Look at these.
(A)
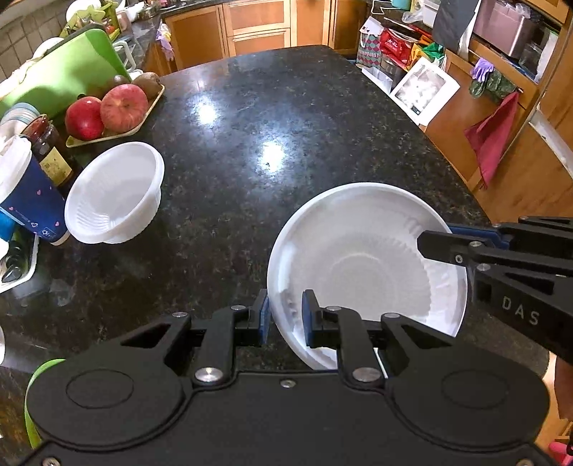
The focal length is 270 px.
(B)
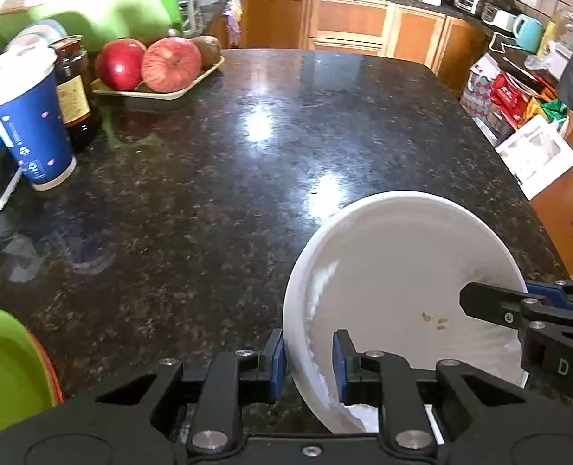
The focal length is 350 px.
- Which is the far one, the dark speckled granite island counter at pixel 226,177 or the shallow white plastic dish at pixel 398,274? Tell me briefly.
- That's the dark speckled granite island counter.
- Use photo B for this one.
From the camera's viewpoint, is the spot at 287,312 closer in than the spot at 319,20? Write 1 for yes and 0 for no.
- 1
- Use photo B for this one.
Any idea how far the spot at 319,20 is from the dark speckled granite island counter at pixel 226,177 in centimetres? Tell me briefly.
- They're about 236.1 cm apart.
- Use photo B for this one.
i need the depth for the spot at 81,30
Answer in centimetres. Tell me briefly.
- Close to 47.8 cm.
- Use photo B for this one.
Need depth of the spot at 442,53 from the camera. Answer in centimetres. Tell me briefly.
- 228.4 cm.
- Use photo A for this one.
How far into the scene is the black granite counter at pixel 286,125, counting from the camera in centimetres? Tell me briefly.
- It's about 35.4 cm away.
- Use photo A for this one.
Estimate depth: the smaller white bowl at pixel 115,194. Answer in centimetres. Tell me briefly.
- Estimated at 27.5 cm.
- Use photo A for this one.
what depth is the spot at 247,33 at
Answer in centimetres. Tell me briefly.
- 191.7 cm, roughly.
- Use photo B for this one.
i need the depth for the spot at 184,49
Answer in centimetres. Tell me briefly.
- That's 38.8 cm.
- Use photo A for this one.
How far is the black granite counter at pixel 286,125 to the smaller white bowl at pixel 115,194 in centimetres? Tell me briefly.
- Best guess: 24.7 cm.
